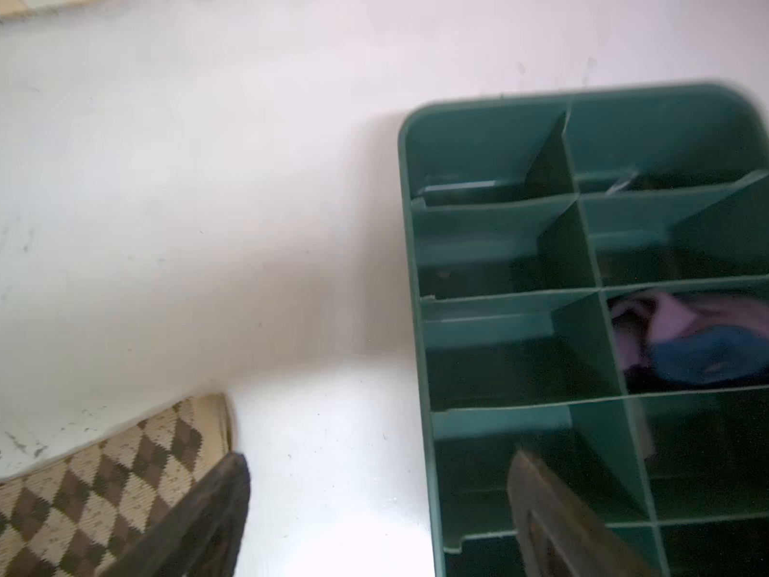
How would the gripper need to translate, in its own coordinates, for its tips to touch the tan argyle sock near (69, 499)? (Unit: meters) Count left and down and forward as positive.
+0.223, +0.143, +0.084
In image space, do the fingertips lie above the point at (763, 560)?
yes
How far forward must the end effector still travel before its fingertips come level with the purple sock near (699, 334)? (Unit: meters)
0.088
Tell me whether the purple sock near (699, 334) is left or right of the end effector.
right
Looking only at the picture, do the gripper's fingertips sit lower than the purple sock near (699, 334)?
yes
